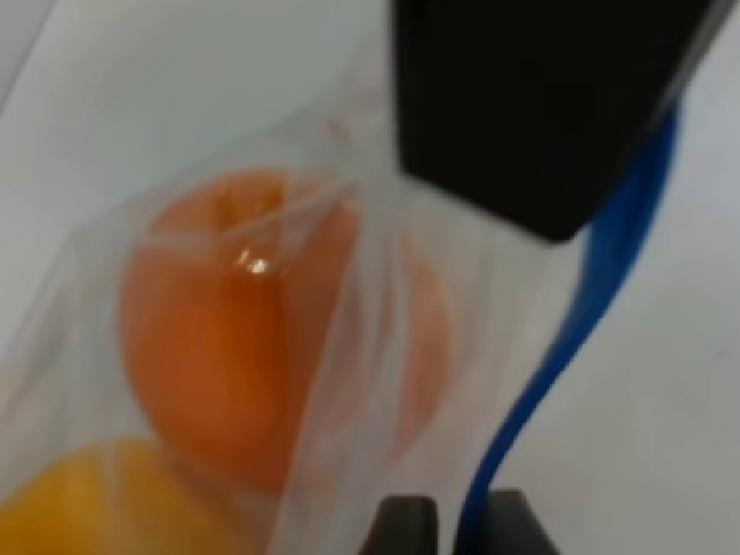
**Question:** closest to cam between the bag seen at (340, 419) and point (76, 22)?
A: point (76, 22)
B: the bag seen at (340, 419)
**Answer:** B

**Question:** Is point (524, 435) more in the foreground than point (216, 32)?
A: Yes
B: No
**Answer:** A

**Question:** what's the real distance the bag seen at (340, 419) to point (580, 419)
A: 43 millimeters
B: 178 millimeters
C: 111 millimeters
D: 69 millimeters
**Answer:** D

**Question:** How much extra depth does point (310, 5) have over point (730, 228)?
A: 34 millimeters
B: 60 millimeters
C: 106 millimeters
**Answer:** C

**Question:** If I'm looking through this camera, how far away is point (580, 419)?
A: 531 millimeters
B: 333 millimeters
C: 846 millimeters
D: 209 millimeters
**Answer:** D

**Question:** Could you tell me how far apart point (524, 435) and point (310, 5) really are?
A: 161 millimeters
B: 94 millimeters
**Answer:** A

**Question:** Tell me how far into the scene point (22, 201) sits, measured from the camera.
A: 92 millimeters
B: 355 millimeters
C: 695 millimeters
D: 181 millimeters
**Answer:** B

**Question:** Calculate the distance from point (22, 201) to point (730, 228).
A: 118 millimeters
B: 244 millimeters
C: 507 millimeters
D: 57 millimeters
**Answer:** B

